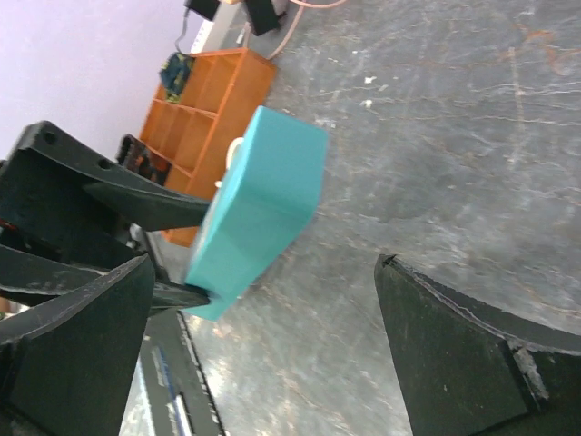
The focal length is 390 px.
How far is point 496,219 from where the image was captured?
239 mm

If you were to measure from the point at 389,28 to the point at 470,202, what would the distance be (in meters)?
0.192

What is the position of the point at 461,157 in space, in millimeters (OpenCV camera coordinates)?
(113, -40, 267)

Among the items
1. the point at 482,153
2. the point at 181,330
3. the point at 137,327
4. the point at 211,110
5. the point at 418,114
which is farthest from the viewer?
the point at 211,110

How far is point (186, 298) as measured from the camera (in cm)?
21.4

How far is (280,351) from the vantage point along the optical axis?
1.139 feet

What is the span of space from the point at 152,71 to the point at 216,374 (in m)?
0.636

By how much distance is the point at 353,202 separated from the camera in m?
0.332

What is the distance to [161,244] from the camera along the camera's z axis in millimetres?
629

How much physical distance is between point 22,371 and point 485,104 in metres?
0.284

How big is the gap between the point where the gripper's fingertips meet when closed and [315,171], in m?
0.041

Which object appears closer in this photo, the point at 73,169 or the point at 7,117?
the point at 73,169

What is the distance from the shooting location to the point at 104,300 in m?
0.102

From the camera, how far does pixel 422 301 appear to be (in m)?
0.107

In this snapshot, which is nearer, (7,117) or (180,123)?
(180,123)

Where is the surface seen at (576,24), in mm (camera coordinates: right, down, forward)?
(165, -112, 236)

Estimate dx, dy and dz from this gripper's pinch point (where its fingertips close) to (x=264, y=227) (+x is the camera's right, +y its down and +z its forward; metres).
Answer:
(0.000, -0.013, 0.009)

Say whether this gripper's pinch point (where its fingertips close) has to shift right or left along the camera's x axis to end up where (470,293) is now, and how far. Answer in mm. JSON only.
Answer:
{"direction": "right", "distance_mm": 117}

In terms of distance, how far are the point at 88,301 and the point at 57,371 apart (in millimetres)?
19

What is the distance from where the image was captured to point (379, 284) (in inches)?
5.81

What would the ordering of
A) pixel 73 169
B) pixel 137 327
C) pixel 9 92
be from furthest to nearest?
1. pixel 9 92
2. pixel 73 169
3. pixel 137 327

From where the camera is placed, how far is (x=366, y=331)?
0.285 meters

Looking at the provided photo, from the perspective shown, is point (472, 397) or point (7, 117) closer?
point (472, 397)

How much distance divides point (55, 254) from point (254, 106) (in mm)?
331

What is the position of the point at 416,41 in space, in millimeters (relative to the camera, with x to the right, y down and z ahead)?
(103, -145, 328)

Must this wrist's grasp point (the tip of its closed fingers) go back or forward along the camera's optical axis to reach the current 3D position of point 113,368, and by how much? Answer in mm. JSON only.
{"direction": "back", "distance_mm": 41}

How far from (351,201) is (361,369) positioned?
132 mm
